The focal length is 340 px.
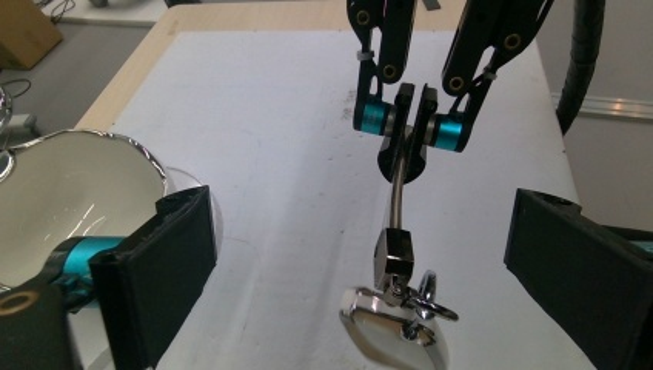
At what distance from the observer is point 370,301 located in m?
0.100

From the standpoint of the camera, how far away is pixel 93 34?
1881 mm

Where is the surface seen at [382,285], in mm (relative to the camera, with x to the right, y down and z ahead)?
(18, 32, 106)

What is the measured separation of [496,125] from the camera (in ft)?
1.126

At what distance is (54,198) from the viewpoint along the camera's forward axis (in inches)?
10.63

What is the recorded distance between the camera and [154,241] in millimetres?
66

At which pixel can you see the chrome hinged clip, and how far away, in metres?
(396, 307), 0.100 metres

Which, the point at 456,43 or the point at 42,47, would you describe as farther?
the point at 42,47

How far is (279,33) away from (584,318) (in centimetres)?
49.4

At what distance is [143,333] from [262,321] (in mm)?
215

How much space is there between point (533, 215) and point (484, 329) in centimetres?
19.2

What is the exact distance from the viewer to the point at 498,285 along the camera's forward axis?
25.7 centimetres

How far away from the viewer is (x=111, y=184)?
288 millimetres

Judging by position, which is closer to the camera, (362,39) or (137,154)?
(362,39)

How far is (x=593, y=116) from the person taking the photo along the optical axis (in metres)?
1.126

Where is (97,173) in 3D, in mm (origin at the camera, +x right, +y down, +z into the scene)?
(-194, -10, 281)

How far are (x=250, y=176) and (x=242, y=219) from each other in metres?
0.050

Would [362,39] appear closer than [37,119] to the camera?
Yes
